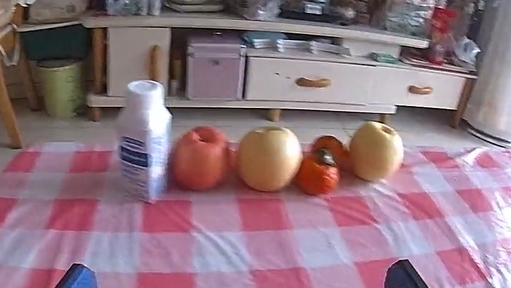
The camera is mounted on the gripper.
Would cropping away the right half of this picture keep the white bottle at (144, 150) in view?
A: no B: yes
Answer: B: yes
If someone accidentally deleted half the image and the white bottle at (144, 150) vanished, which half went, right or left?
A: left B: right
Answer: A: left
